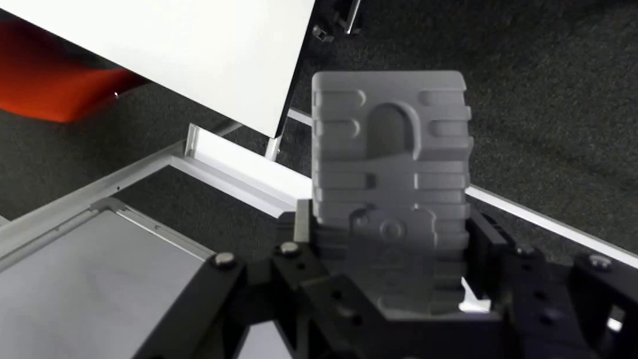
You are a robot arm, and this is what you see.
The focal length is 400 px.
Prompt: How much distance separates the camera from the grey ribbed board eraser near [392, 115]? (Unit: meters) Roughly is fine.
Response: Roughly 0.14 m from the viewpoint.

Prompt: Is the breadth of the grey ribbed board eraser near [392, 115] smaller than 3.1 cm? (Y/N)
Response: N

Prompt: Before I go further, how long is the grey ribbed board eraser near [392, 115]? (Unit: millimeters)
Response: Around 84 mm long.

